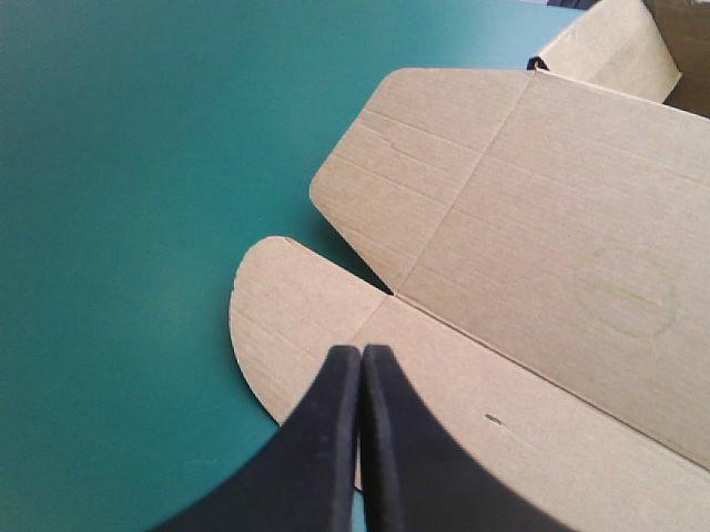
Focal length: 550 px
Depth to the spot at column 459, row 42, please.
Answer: 59.1 cm
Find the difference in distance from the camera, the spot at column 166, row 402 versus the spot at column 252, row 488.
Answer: 23.1 cm
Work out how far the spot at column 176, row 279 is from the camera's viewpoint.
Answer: 35.0 cm
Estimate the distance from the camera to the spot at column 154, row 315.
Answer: 33.4 cm
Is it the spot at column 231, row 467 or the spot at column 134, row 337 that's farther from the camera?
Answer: The spot at column 134, row 337
